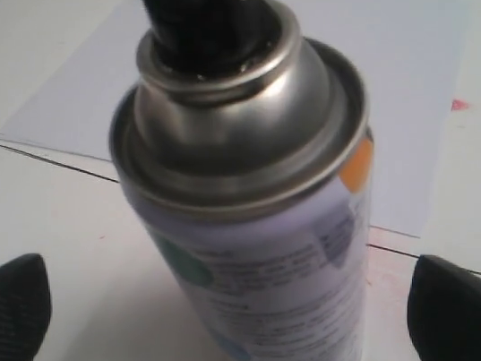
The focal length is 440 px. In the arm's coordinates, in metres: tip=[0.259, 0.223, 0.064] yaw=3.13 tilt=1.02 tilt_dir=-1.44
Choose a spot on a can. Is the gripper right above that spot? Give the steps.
Can: at (244, 167)
Where the gripper would land: (227, 309)
Offset right in the image: about 0.013 m
Offset up in the image: about 0.007 m
Image right, in the arm's axes = (cos(yaw), sin(yaw)) = (cos(3.13), sin(3.13)) = (-1.000, 0.012)
Image up, in the arm's axes = (-sin(yaw), cos(yaw)) = (-0.012, -1.000)
Move = offset right * image right + offset up * image up = 0.013 * (-1.000, 0.012) + 0.007 * (-0.012, -1.000) = (-0.013, -0.007) m
New position = tip + move = (0.259, 0.223) + (-0.013, -0.007) = (0.246, 0.216) m
Distance to move = sqrt((-0.013)^2 + (-0.007)^2) = 0.015 m
Lined up (within 0.02 m)? 0.015 < 0.02, so yes
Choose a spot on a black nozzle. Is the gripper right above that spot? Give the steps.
Black nozzle: at (210, 30)
Where the gripper would land: (227, 309)
Offset right in the image: about 0.010 m, ignoring height (the point only appears left of the landing spot because of the viewpoint)
Offset up in the image: about 0.021 m
Image right, in the arm's axes = (cos(yaw), sin(yaw)) = (cos(3.13), sin(3.13)) = (-1.000, 0.012)
Image up, in the arm's axes = (-sin(yaw), cos(yaw)) = (-0.012, -1.000)
Move = offset right * image right + offset up * image up = 0.010 * (-1.000, 0.012) + 0.021 * (-0.012, -1.000) = (-0.010, -0.021) m
New position = tip + move = (0.259, 0.223) + (-0.010, -0.021) = (0.249, 0.202) m
Distance to move = sqrt((-0.010)^2 + (-0.021)^2) = 0.023 m
Lined up (within 0.02 m)? 0.023 >= 0.02, so no
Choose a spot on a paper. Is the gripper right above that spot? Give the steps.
Paper: at (403, 39)
Where the gripper would land: (227, 309)
Offset right in the image: about 0.108 m
Offset up in the image: about 0.227 m
Image right, in the arm's axes = (cos(yaw), sin(yaw)) = (cos(3.13), sin(3.13)) = (-1.000, 0.012)
Image up, in the arm's axes = (-sin(yaw), cos(yaw)) = (-0.012, -1.000)
Move = offset right * image right + offset up * image up = 0.108 * (-1.000, 0.012) + 0.227 * (-0.012, -1.000) = (-0.111, -0.226) m
New position = tip + move = (0.259, 0.223) + (-0.111, -0.226) = (0.148, -0.003) m
Distance to move = sqrt((-0.111)^2 + (-0.226)^2) = 0.252 m
Lined up (within 0.02 m)? 0.252 >= 0.02, so no
